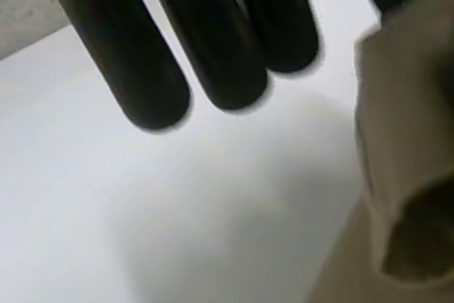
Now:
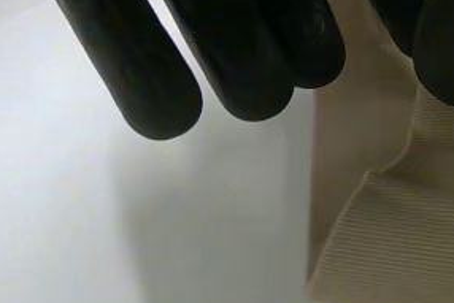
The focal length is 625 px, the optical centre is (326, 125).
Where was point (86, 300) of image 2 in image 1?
out of view
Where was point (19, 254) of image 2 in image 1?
out of view
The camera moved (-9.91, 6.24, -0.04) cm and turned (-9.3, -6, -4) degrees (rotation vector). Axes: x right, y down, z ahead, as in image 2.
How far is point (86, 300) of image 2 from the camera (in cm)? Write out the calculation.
In image 1: out of view, so can't triangulate
Depth ≈ 15.6 cm
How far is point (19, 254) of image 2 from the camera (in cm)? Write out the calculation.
In image 1: out of view, so can't triangulate
Depth ≈ 18.2 cm
